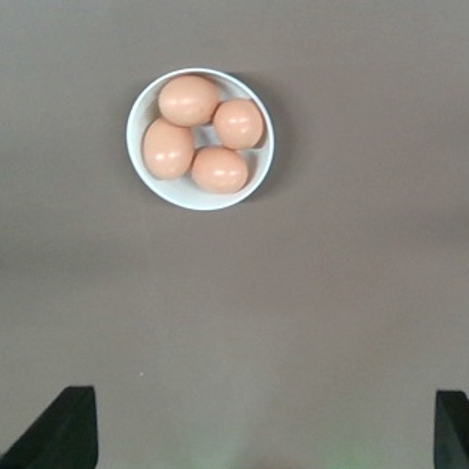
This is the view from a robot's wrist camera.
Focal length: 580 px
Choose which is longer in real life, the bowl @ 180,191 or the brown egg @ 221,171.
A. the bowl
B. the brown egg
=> A. the bowl
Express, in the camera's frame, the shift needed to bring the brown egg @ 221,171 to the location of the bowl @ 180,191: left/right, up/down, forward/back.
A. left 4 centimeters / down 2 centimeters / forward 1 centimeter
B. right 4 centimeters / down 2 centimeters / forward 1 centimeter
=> A. left 4 centimeters / down 2 centimeters / forward 1 centimeter
